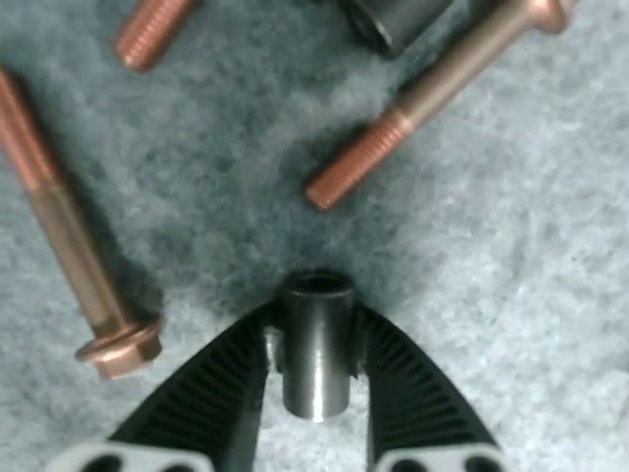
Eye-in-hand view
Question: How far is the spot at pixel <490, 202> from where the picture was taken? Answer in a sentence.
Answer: The distance between the lens and the spot at pixel <490, 202> is 0.114 meters.

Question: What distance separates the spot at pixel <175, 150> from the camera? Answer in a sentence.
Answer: The spot at pixel <175, 150> has a depth from the camera of 0.110 meters.

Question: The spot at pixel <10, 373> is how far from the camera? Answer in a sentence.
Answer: The estimated depth of the spot at pixel <10, 373> from the camera is 0.131 meters.

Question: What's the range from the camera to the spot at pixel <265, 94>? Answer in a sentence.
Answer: The spot at pixel <265, 94> appears at a camera distance of 0.106 meters.

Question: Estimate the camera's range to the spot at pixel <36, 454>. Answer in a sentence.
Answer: The spot at pixel <36, 454> appears at a camera distance of 0.140 meters.

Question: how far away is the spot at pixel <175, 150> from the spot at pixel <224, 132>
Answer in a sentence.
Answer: A straight line from the spot at pixel <224, 132> to the spot at pixel <175, 150> would be 0.013 meters long.

